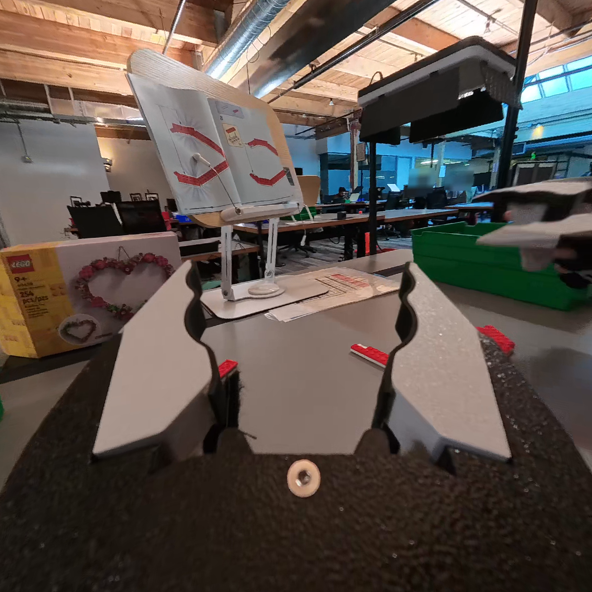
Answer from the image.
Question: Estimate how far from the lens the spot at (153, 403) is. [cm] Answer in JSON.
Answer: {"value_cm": 6.8}

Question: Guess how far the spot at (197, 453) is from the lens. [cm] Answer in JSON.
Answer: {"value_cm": 7.3}

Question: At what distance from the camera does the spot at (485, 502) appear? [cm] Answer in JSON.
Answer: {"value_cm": 5.1}

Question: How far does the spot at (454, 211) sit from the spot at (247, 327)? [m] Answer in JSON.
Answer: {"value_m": 3.322}

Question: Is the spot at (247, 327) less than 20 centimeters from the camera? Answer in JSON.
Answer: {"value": false}

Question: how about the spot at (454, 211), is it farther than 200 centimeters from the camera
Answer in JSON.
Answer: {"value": true}

